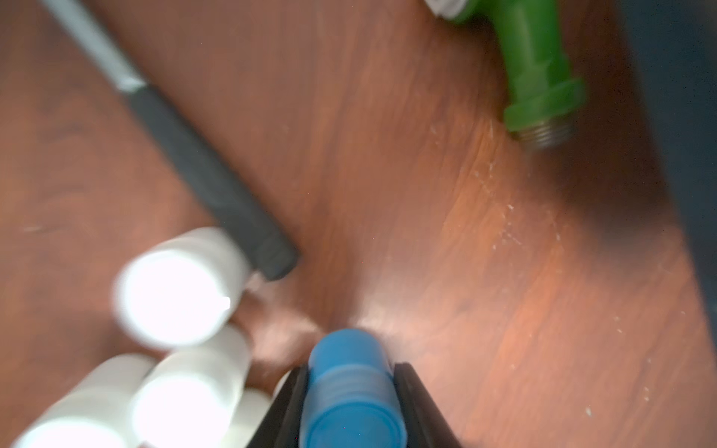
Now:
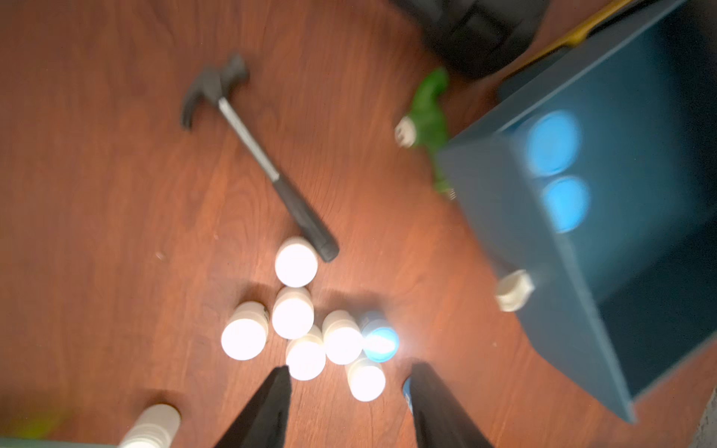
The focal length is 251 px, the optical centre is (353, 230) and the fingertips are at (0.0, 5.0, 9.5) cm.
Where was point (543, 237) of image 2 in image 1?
out of view
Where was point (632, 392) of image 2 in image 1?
out of view
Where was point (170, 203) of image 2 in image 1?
out of view
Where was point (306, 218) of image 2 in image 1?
[216, 187]
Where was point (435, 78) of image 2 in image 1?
out of view
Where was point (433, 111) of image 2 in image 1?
out of view
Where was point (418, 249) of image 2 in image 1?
[463, 251]
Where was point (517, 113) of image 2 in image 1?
out of view
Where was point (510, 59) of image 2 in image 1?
out of view
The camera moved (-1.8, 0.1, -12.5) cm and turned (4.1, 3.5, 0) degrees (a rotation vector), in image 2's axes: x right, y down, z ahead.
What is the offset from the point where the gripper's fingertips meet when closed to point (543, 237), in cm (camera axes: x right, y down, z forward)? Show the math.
In image 1: out of view, so can't triangulate
Estimated depth ~ 13.4 cm
Right of the camera = (x - centre x) * depth / focal length = (543 - 353) * 13.4 / 251 = 10.1 cm
Down from the camera = (y - centre y) * depth / focal length = (237 - 230) * 13.4 / 251 = 0.4 cm
From the fingertips = (right, down, depth) - fingertips = (10.1, 0.4, 13.4) - (0.0, 5.0, 9.5) = (10.1, -4.6, 3.9) cm
Between the fingers? no
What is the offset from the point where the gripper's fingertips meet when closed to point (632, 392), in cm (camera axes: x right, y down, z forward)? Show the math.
In image 1: out of view, so can't triangulate
Estimated depth ~ 15.9 cm
Right of the camera ~ 17.8 cm
Down from the camera ~ 9.5 cm
From the fingertips = (right, down, depth) - fingertips = (17.8, 9.5, 15.9) - (0.0, 5.0, 9.5) = (17.8, 4.5, 6.4) cm
Between the fingers? no
